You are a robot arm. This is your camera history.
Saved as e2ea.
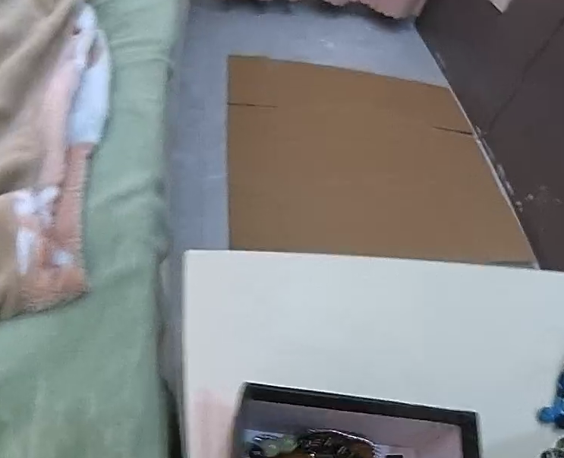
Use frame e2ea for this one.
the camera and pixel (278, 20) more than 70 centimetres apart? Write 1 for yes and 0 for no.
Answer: 1
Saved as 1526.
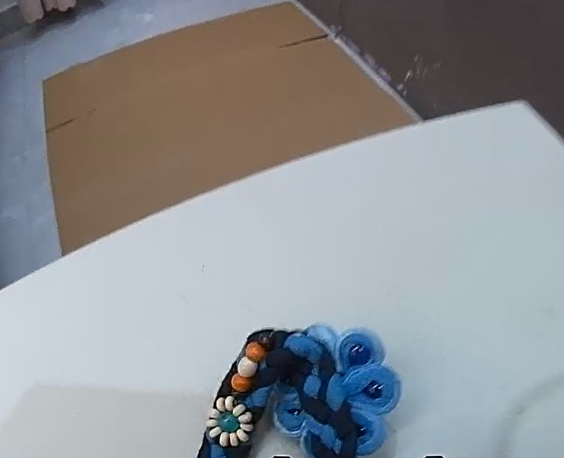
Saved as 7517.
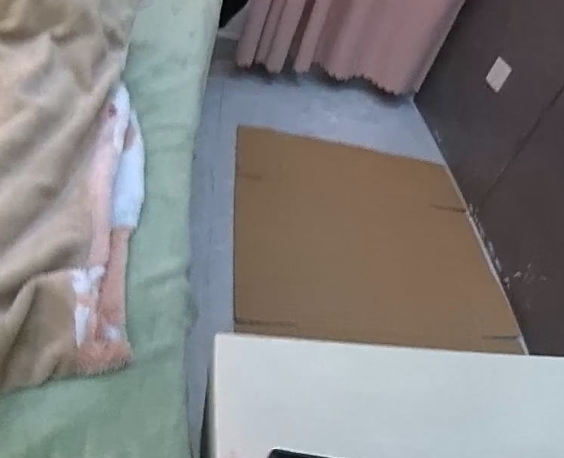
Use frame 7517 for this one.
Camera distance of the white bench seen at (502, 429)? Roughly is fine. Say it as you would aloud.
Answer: Thirty-two centimetres
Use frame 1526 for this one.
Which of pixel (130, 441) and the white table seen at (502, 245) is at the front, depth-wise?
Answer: Pixel (130, 441)
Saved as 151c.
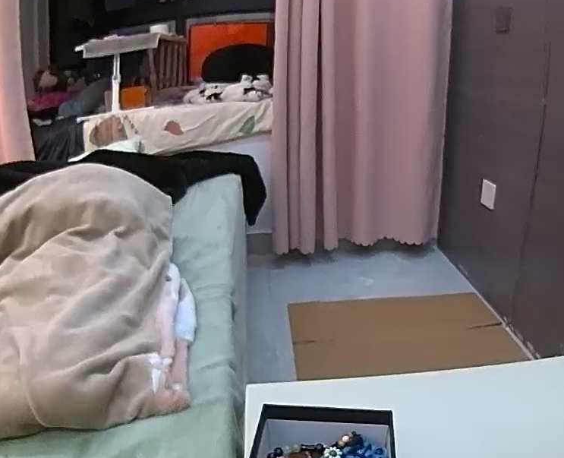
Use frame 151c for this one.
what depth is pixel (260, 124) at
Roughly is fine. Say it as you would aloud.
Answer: One hundred eighty-four centimetres
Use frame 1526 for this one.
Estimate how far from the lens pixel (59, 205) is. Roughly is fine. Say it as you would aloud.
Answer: Eighty centimetres
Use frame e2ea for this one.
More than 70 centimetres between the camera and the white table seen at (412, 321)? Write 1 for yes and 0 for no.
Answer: 0
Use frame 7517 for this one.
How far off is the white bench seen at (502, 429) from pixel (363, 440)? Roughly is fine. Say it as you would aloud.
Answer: Twelve centimetres
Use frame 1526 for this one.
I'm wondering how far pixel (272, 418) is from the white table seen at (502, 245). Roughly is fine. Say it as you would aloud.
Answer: Eleven centimetres
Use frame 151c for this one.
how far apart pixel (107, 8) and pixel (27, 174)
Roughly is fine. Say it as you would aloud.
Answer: Two hundred fourteen centimetres
